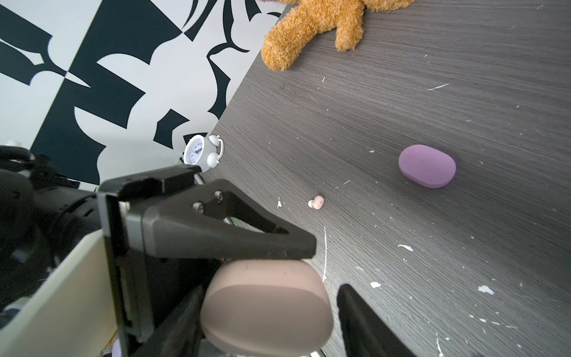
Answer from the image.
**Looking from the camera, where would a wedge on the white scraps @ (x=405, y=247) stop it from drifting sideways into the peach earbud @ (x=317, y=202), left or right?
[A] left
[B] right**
[A] left

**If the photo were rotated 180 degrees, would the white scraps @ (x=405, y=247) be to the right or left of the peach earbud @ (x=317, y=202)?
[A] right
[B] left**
[B] left

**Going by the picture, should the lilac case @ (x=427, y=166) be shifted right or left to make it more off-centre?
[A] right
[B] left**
[A] right

